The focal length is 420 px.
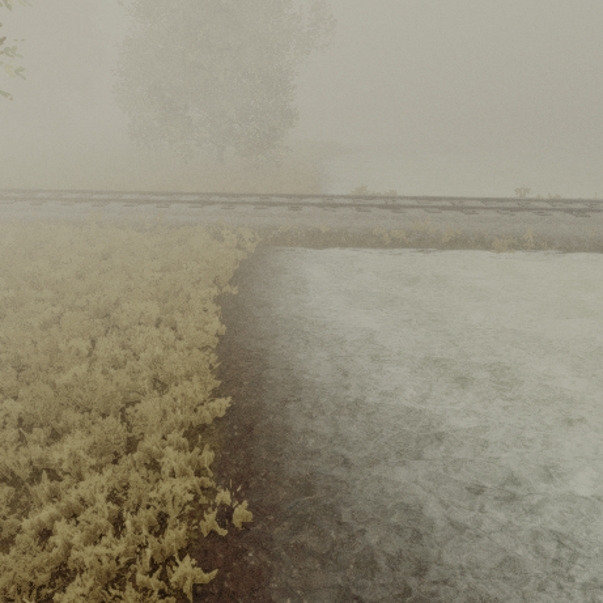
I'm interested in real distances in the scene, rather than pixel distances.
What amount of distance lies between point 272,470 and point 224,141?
24.8m

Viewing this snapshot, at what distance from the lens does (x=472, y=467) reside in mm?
6759

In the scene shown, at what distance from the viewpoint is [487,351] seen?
10.0 meters

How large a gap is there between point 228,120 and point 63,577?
25.9m

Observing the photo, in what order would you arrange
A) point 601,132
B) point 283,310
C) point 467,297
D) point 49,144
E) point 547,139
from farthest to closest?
point 601,132, point 547,139, point 49,144, point 467,297, point 283,310

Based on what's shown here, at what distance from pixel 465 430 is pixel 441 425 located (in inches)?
15.3

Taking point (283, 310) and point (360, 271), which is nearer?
point (283, 310)

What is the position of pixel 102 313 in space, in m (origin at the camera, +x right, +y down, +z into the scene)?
(-5.06, 0.30, 10.23)

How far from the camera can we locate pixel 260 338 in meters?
9.75

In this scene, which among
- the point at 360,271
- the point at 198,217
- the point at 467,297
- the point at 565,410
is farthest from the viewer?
the point at 198,217

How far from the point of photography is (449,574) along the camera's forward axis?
517 centimetres

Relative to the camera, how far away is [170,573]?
4634 millimetres

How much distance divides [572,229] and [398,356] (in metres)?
11.3

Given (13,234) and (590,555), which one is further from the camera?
(13,234)

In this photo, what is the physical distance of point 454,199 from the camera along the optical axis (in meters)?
19.1

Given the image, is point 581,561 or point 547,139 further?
point 547,139

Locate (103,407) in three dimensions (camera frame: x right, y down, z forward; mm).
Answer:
(-3513, 1881, 7111)

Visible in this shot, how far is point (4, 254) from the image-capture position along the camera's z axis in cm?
1299

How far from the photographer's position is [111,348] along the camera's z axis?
878cm

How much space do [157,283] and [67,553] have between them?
763 centimetres
